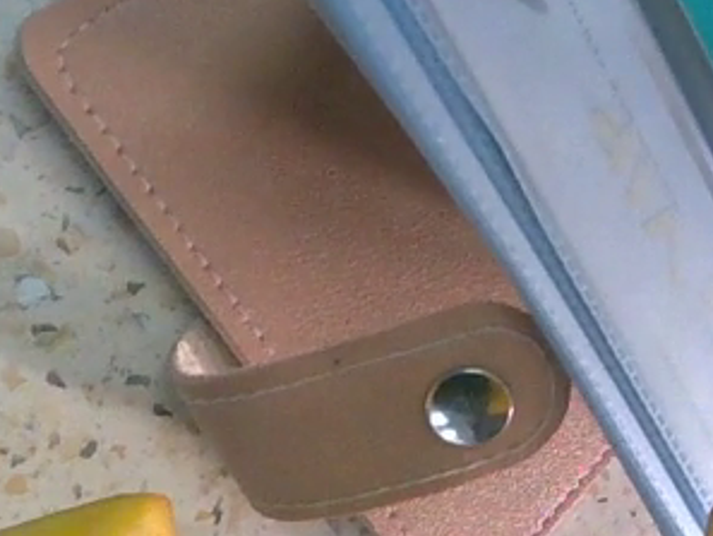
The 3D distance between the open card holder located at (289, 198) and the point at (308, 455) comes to 3.3 cm.
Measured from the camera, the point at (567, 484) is 15.5 cm away.
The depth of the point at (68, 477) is 12.1 cm.
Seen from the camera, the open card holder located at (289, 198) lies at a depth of 12.4 cm.
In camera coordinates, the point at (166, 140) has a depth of 12.0 cm.
